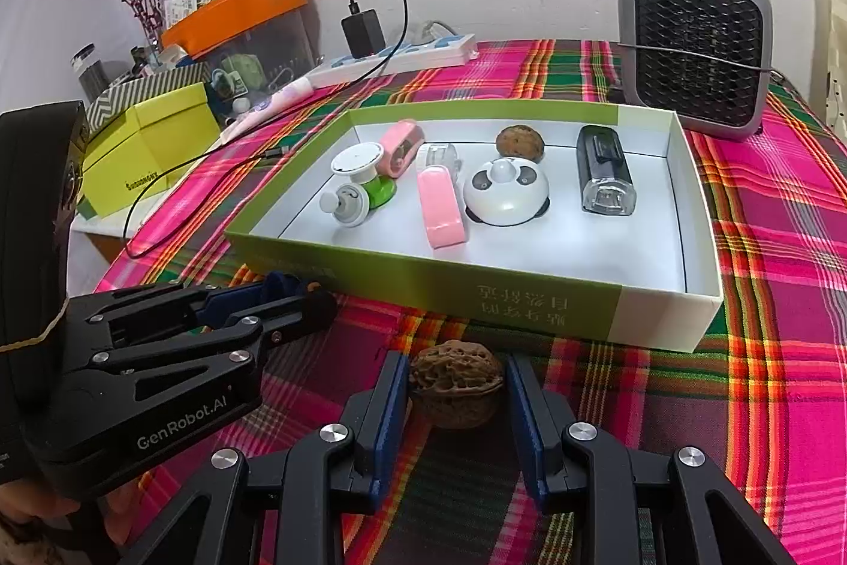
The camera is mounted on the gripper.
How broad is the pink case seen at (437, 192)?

1.8 cm

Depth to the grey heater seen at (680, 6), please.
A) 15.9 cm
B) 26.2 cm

A

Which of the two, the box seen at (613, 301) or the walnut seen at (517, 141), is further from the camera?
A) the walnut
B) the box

A

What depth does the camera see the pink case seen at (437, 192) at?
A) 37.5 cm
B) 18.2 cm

B

